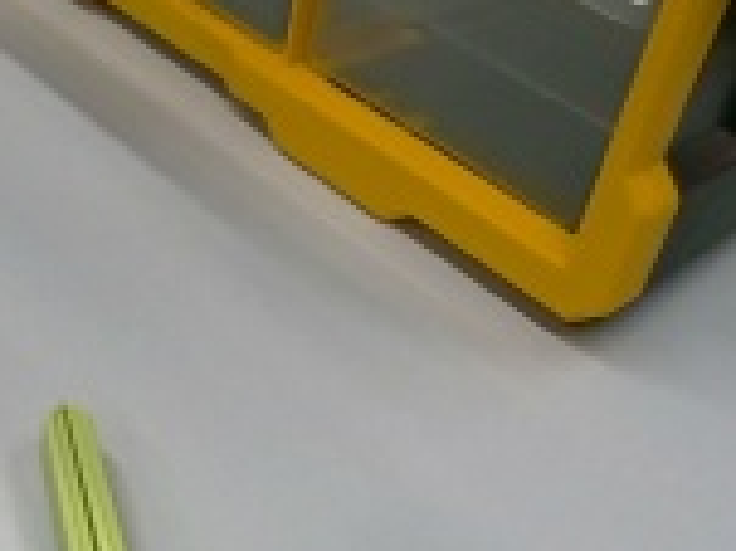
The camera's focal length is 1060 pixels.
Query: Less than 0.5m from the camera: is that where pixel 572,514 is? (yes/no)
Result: yes
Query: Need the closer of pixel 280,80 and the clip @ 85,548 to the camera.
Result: the clip @ 85,548
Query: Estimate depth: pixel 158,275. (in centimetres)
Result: ~28.8cm
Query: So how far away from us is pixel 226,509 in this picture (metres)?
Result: ~0.231m
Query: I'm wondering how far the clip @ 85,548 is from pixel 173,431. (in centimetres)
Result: ~4.9cm
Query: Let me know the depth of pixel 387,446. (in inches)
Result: ~10.0in
